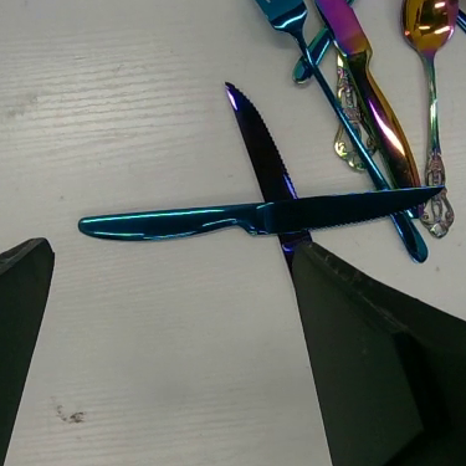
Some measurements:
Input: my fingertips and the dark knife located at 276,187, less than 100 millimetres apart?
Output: No
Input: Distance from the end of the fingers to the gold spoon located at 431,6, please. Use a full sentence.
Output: The distance separating the gold spoon located at 431,6 from the fingertips is 235 millimetres.
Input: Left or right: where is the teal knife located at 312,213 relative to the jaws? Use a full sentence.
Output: Relative to my fingers, the teal knife located at 312,213 is on my right.
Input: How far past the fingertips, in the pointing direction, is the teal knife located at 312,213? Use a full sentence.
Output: Measured along the approach axis, the fingertips are short of the teal knife located at 312,213 by 93 millimetres.
